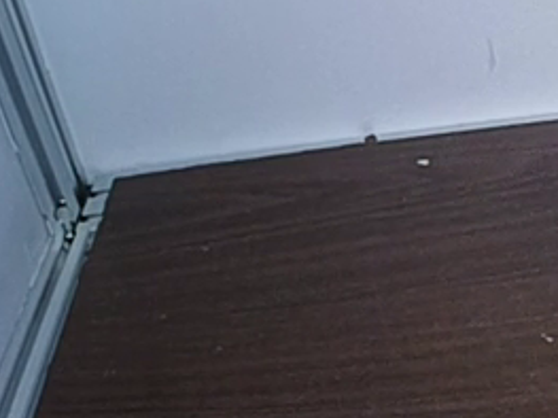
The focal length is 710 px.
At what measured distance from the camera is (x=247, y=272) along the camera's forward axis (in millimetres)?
370

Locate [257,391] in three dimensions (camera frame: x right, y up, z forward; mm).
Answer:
(-8, -78, 301)

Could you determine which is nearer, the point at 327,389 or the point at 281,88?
the point at 327,389

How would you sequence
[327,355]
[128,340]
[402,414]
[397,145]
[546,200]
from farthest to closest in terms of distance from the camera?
[397,145], [546,200], [128,340], [327,355], [402,414]

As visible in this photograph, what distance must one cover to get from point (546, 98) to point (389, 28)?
0.399 feet

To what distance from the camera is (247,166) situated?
0.461m

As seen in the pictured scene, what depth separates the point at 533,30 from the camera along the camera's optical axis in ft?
1.447

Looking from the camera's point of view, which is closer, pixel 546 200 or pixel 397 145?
pixel 546 200

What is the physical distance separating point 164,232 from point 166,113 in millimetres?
97

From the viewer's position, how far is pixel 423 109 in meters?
0.469

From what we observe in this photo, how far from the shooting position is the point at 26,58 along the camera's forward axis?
0.428 meters

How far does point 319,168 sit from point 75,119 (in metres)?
0.169

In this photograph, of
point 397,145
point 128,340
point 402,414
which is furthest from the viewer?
point 397,145

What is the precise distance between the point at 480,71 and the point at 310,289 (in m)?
0.204

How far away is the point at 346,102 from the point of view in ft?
1.534

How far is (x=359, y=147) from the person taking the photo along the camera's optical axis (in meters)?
0.459

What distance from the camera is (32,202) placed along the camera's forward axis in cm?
43.7

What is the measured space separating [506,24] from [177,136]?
0.232m

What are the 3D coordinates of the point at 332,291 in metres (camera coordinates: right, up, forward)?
(0.026, -0.040, 0.347)

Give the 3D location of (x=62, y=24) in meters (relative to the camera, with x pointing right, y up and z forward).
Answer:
(-0.137, 0.120, 0.435)

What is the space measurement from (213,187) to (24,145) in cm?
12.5

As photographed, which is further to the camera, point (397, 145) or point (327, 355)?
point (397, 145)

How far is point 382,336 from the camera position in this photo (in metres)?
0.317
